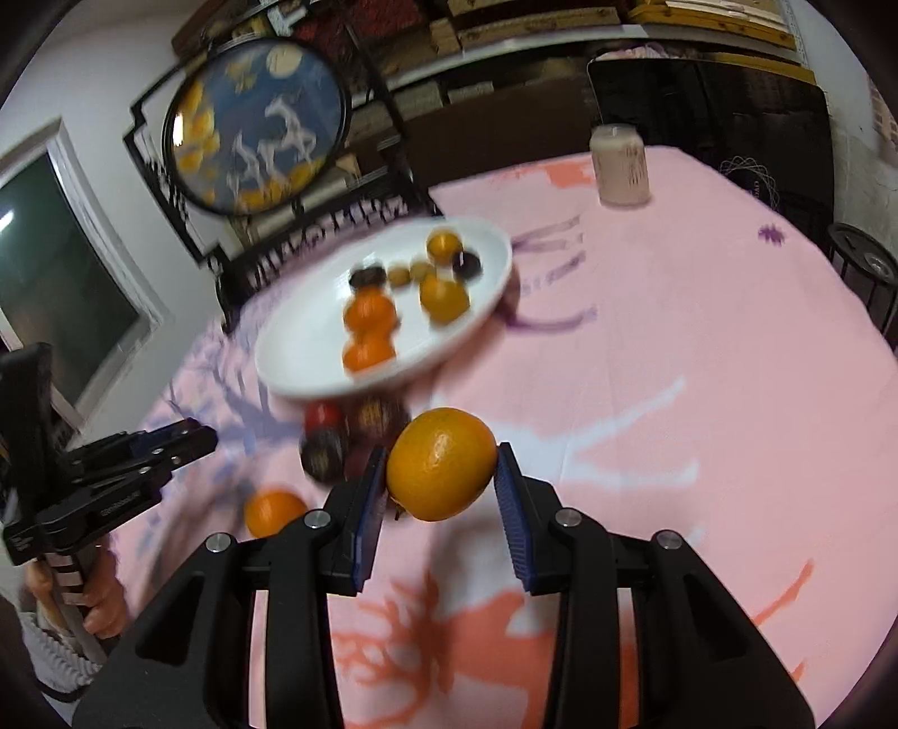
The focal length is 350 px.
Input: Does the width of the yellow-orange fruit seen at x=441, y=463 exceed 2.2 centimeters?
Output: yes
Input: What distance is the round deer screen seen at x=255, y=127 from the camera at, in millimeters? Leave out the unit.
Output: 361
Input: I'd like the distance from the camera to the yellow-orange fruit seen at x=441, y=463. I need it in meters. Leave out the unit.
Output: 0.103
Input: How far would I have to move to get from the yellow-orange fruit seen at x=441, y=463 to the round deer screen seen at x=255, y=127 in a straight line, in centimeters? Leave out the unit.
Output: 53.9
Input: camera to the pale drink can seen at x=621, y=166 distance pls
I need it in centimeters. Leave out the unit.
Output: 28.9
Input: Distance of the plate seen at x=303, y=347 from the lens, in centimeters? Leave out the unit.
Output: 32.7
